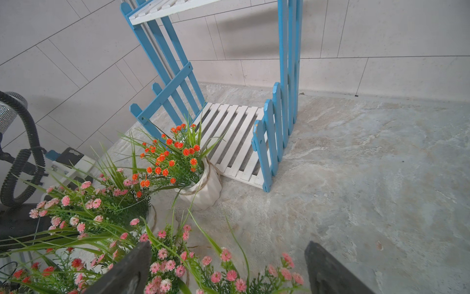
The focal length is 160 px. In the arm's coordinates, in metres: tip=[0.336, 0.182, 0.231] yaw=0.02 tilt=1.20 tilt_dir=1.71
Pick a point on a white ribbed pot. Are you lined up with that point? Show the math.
White ribbed pot: pixel (204, 191)
Where the gripper would land if lowered vertically: (269, 286)
Gap right in the picture ≈ -0.098 m
Gap up in the picture ≈ 0.134 m
Picture right, in the arm's axes = (cos(yaw), sin(yaw)) = (cos(0.02), sin(0.02)) = (1.000, 0.020)
Picture up, in the arm's axes = (-sin(yaw), cos(yaw)) = (-0.020, 1.000)
Move = gap right × picture right + gap up × picture up = -0.098 × (1.000, 0.020) + 0.134 × (-0.020, 1.000) = (-0.101, 0.132) m
Goal = tip + move = (0.336, 0.182) + (-0.101, 0.132) = (0.235, 0.314) m
Distance to move = √((-0.101)² + 0.132²) = 0.166 m
Lined up (within 0.02 m)? 0.166 ≥ 0.02, so no
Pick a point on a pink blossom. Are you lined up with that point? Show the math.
Pink blossom: pixel (232, 275)
Where the gripper would land if lowered vertically: (269, 286)
Gap right in the picture ≈ -0.018 m
Gap up in the picture ≈ -0.003 m
Picture right, in the arm's axes = (cos(yaw), sin(yaw)) = (cos(0.02), sin(0.02)) = (1.000, 0.020)
Picture up, in the arm's axes = (-sin(yaw), cos(yaw)) = (-0.020, 1.000)
Move = gap right × picture right + gap up × picture up = -0.018 × (1.000, 0.020) + (-0.003) × (-0.020, 1.000) = (-0.018, -0.003) m
Goal = tip + move = (0.336, 0.182) + (-0.018, -0.003) = (0.318, 0.179) m
Distance to move = √((-0.018)² + (-0.003)²) = 0.018 m
Lined up (within 0.02 m)? 0.018 < 0.02, so yes
